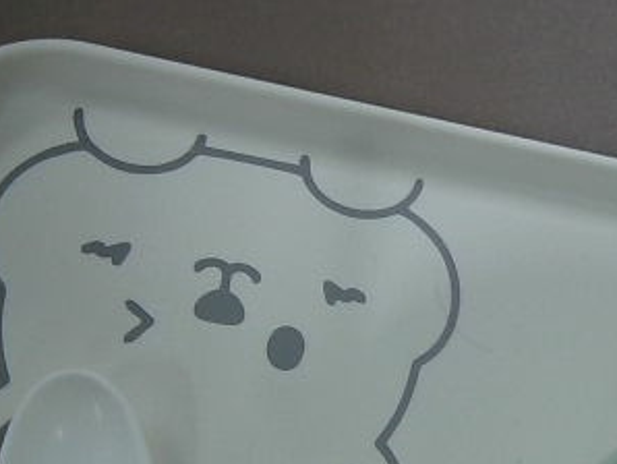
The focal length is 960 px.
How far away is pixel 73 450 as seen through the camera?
0.218m

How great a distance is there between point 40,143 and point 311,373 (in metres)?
0.085

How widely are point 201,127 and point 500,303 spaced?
3.39 inches

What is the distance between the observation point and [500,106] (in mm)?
254

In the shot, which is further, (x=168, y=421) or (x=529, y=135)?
(x=529, y=135)

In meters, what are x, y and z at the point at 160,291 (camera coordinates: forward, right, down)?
(0.235, -0.035, 0.014)

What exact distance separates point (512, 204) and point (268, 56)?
0.073 m

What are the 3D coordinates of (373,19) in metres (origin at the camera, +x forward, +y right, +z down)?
(0.260, 0.018, -0.056)

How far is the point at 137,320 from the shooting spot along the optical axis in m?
0.233

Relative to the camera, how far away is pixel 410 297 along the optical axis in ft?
0.777

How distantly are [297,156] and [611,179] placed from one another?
8.1 cm

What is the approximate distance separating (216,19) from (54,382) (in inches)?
3.94

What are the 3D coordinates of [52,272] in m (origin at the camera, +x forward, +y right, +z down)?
(0.235, -0.059, 0.010)

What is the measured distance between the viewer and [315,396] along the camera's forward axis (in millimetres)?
229

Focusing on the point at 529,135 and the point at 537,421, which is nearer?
the point at 537,421

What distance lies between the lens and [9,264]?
235 millimetres

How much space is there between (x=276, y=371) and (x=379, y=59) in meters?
0.087

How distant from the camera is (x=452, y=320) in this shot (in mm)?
236

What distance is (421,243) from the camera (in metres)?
0.241

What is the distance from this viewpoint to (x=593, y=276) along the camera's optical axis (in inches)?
9.49
